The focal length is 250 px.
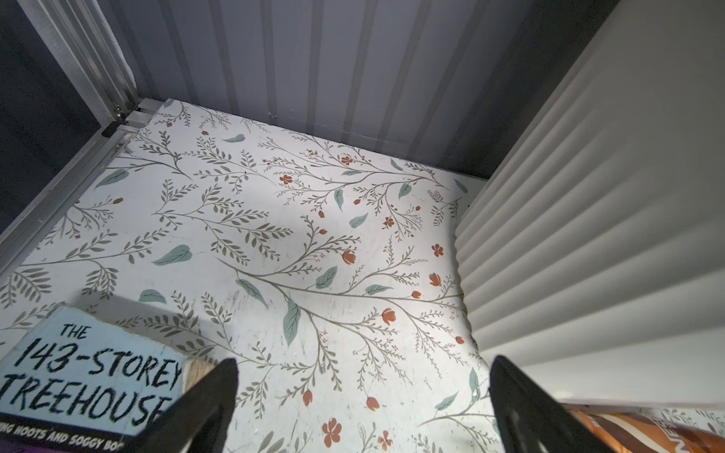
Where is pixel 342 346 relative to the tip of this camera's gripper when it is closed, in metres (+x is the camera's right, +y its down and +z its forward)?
(-0.019, 0.056, 0.149)

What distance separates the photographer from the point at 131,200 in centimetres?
26.8

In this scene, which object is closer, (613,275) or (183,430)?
(183,430)

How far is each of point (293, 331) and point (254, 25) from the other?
0.32m

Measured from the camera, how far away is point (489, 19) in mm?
279

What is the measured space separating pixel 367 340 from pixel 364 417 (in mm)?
58

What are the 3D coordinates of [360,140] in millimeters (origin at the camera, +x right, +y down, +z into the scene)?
(-4, -130, 412)

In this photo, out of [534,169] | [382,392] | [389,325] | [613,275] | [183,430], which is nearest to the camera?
[183,430]

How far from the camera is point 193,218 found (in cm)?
27.4

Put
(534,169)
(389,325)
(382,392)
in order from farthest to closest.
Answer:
(389,325) > (382,392) > (534,169)

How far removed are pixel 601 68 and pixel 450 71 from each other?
0.20m

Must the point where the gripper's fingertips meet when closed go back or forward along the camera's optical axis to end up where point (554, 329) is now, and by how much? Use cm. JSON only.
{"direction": "forward", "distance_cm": 7.5}

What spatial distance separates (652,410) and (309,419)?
0.35 meters

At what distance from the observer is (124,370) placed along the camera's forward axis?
176 mm

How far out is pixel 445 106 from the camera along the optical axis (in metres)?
0.36

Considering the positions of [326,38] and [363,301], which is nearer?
[363,301]

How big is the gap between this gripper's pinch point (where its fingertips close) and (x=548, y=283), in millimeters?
152

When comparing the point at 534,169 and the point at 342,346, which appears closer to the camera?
the point at 534,169

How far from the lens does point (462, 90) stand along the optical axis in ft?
1.12

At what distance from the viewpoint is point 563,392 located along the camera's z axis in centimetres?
19.8

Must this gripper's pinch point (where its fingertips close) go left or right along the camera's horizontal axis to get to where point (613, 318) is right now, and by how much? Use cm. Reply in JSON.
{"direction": "right", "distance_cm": 13.5}

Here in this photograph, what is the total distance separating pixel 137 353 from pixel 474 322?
28.3cm

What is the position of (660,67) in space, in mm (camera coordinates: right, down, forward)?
(146, -73, 124)

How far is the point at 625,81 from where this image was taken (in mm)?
140

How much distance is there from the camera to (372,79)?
338mm

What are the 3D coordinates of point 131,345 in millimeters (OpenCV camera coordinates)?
(-167, 81, 184)

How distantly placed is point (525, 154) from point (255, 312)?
27.4 centimetres
